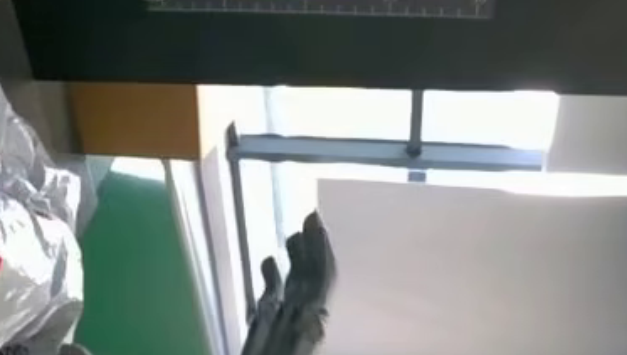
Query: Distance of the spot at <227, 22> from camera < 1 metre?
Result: yes
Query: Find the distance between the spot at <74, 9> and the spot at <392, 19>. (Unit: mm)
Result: About 194 millimetres apart.
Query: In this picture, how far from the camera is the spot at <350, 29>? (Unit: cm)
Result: I'd estimate 42.0 centimetres.
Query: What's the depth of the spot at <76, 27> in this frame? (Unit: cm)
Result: Estimated at 44.2 centimetres.
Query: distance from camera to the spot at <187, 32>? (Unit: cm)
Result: About 43.3 centimetres from the camera.
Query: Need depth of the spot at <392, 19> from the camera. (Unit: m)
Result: About 0.414 metres.
